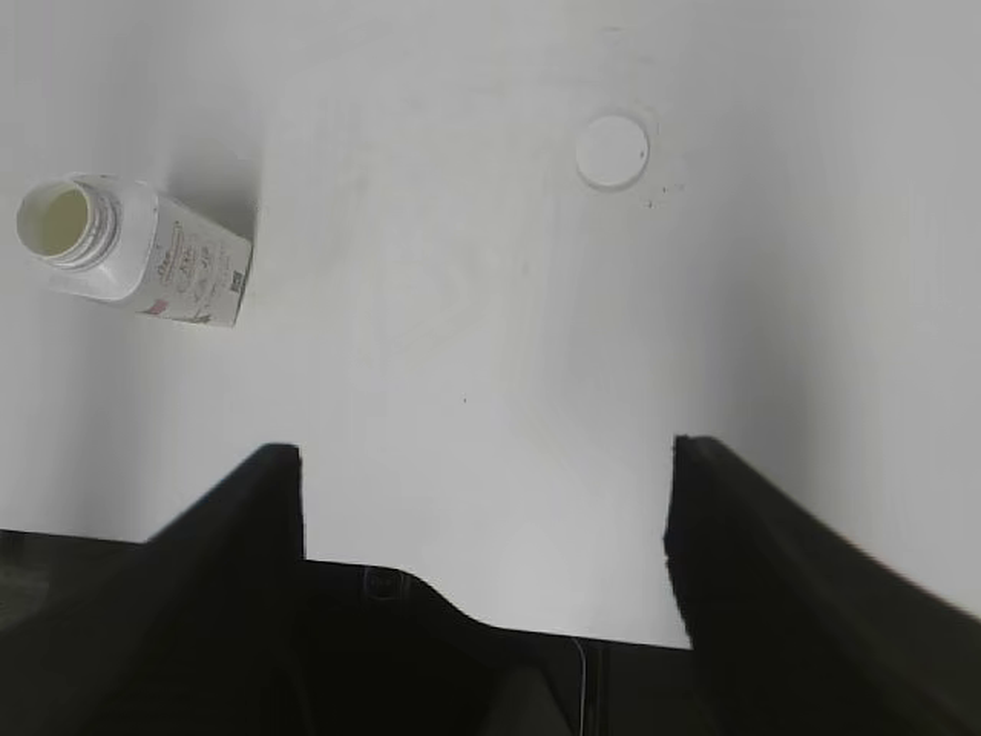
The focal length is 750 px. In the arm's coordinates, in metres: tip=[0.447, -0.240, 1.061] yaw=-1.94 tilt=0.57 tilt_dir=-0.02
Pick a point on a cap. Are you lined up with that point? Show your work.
Cap: pixel (613, 149)
Where the gripper would land: (591, 441)
Gap right in the picture ≈ 0.016 m
Gap up in the picture ≈ 0.157 m
Picture right, in the arm's axes = (cos(yaw), sin(yaw)) = (cos(-1.94), sin(-1.94)) = (-0.361, -0.933)
Picture up, in the arm's axes = (-sin(yaw), cos(yaw)) = (0.933, -0.361)
Move = gap right × picture right + gap up × picture up = 0.016 × (-0.361, -0.933) + 0.157 × (0.933, -0.361) = (0.141, -0.072) m
Target = tip + move = (0.447, -0.240) + (0.141, -0.072) = (0.588, -0.312) m
Length of the move = √(0.141² + (-0.072)²) = 0.158 m
Lined up (within 0.02 m)? 0.158 ≥ 0.02, so no
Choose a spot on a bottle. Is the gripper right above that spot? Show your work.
Bottle: pixel (137, 253)
Where the gripper would land: (591, 441)
Gap right in the picture ≈ -0.196 m
Gap up in the picture ≈ 0.089 m
Picture right, in the arm's axes = (cos(yaw), sin(yaw)) = (cos(-1.94), sin(-1.94)) = (-0.361, -0.933)
Picture up, in the arm's axes = (-sin(yaw), cos(yaw)) = (0.933, -0.361)
Move = gap right × picture right + gap up × picture up = -0.196 × (-0.361, -0.933) + 0.089 × (0.933, -0.361) = (0.154, 0.151) m
Target = tip + move = (0.447, -0.240) + (0.154, 0.151) = (0.601, -0.089) m
Length of the move = √(0.154² + 0.151²) = 0.216 m
Lined up (within 0.02 m)? 0.216 ≥ 0.02, so no
